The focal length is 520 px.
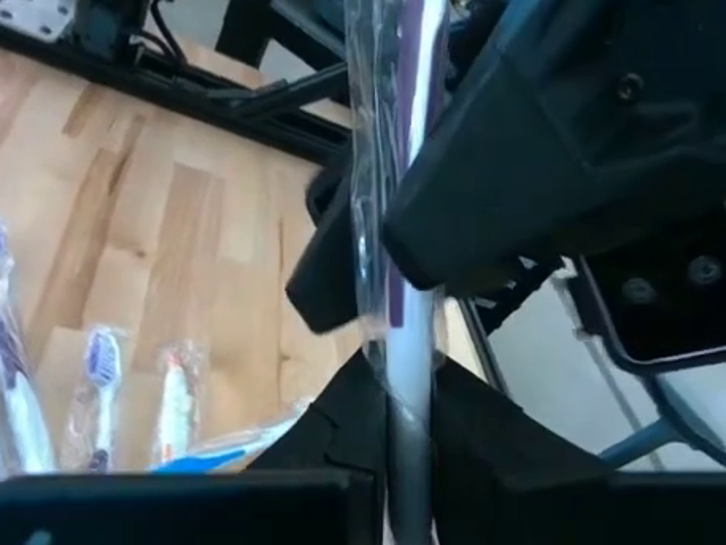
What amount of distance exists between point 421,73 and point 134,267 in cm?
29.2

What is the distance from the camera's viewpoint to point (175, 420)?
26.6 centimetres

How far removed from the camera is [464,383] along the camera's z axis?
3.35 inches

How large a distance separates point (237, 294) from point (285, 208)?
128 millimetres

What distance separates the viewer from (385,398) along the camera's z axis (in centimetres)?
8.1

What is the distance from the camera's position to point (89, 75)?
0.453 metres

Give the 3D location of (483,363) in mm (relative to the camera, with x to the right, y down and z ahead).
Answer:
(104, 79, 448)

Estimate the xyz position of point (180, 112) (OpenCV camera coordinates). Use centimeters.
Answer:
(-17.5, -15.4, 48.9)

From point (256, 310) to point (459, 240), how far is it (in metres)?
0.297

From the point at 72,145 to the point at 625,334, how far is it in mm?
398

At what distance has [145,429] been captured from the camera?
25.9 cm

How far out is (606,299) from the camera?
151 millimetres

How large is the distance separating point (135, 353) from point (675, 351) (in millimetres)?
262

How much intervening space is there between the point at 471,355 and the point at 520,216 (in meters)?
0.381

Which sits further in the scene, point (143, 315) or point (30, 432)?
point (143, 315)

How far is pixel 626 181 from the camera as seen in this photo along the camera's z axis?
0.290 feet

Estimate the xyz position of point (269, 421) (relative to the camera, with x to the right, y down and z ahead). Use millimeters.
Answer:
(-55, 88, 300)

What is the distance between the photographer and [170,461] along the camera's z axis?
249 millimetres

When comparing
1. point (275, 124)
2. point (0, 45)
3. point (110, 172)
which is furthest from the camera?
point (275, 124)

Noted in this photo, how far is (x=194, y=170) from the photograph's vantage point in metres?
0.439

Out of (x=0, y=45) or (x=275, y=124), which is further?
(x=275, y=124)

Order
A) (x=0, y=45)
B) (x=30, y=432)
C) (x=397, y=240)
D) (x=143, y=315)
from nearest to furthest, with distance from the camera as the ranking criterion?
1. (x=397, y=240)
2. (x=30, y=432)
3. (x=143, y=315)
4. (x=0, y=45)

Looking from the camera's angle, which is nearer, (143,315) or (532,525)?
(532,525)
